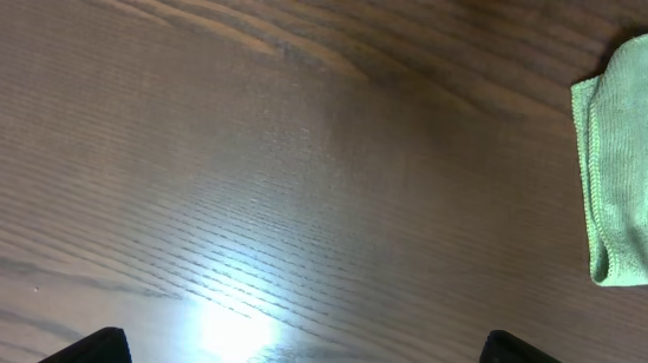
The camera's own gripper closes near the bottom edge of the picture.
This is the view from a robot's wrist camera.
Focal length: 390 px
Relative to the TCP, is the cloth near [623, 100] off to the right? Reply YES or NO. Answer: YES.
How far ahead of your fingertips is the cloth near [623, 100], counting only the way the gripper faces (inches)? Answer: ~6.7 in.
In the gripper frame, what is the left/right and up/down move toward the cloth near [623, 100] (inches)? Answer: 7.8 in right / 1.2 in up.
